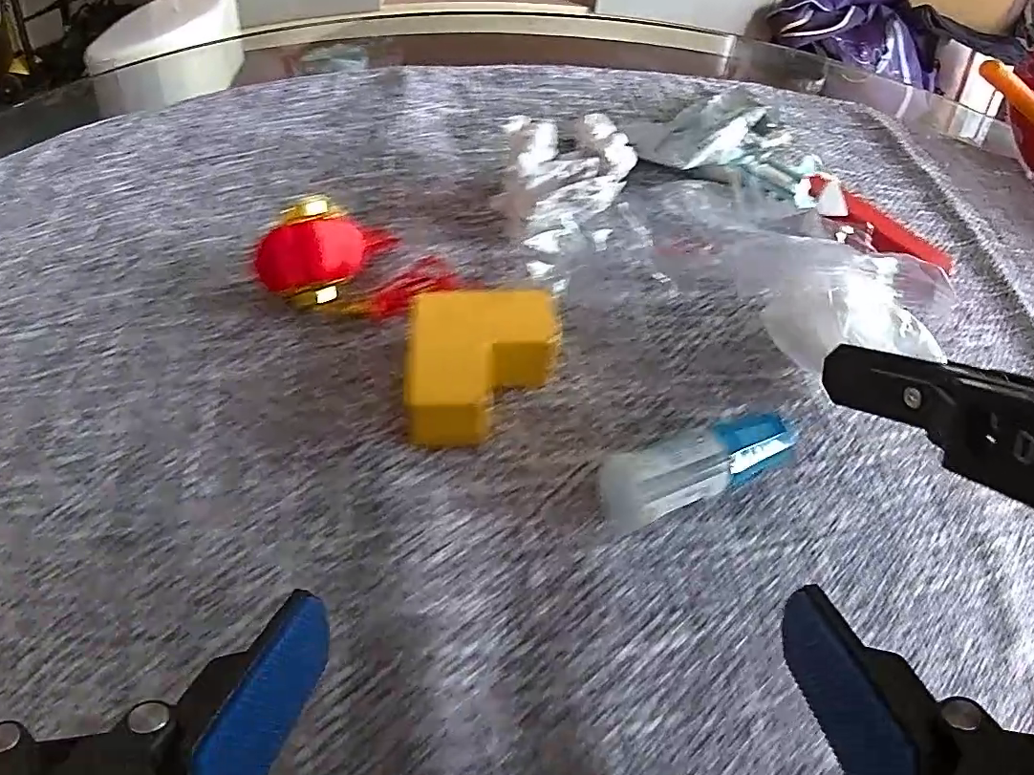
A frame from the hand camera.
What's the camera depth reading for the red lantern ornament? (in m) Reply in plain English. (Use unknown if it's out of view.)
Answer: Looks like 0.157 m.
Point to a yellow L-shaped block, then give the depth in m. (Use unknown if it's out of view.)
Answer: (477, 360), 0.150 m
How wide is the blue-capped tube, for grasping purposes? (in m) Reply in plain English. (Use unknown if it's out of view.)
Answer: Looks like 0.018 m.
At which pixel can you see a plastic bag, and how far away, in m? (Use unknown if it's out of view.)
Answer: (835, 303), 0.162 m
